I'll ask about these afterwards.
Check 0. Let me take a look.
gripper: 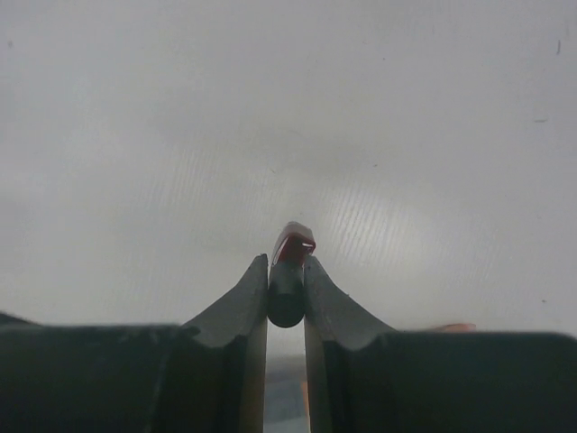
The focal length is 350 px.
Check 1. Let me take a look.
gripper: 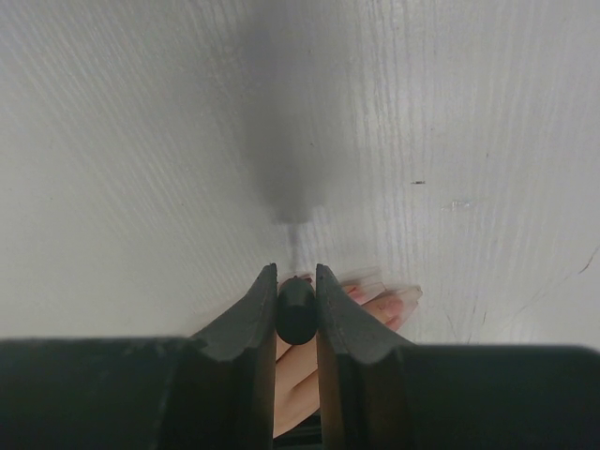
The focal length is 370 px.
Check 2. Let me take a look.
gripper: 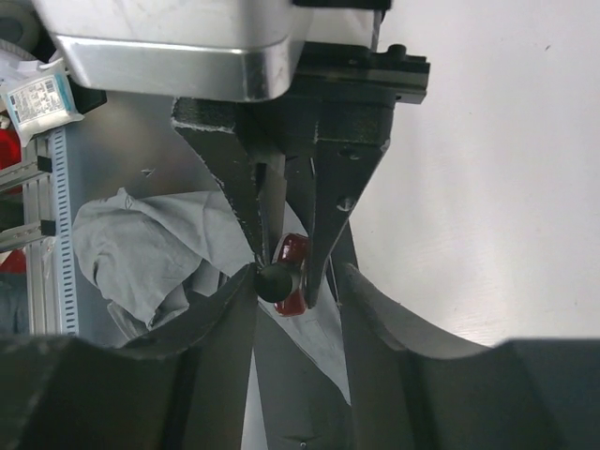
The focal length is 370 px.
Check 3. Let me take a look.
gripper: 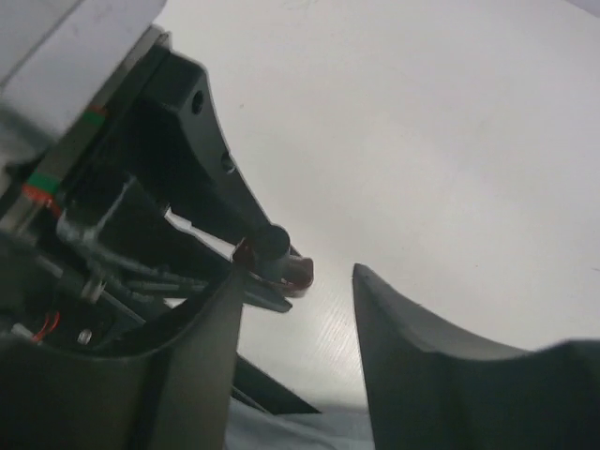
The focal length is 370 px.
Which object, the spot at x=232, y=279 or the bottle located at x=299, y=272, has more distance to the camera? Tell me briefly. The bottle located at x=299, y=272.
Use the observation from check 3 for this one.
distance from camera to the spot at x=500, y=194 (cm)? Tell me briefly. 49.3 cm.
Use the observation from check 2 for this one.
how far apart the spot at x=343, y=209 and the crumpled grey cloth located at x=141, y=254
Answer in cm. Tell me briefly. My estimate is 39.5 cm.
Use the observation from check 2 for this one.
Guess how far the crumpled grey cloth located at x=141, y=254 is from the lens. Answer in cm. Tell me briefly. I'd estimate 47.1 cm.
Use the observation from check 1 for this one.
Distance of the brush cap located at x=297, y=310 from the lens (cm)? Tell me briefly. 11.9 cm or so.
